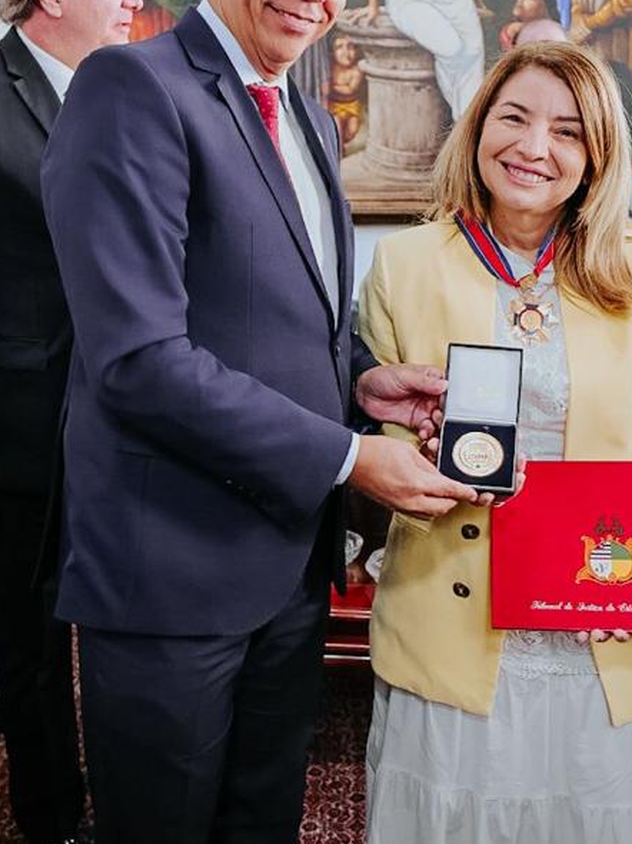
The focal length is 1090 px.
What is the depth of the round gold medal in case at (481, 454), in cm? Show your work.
Opposite edges: (451, 454), (504, 454)
Actual span ≈ 7.3 cm
Span in the image = 504 - 451 = 53 px
Depth = focal length × actual span / span in the image = 1090 × 7.3 / 53 = 150.1 cm
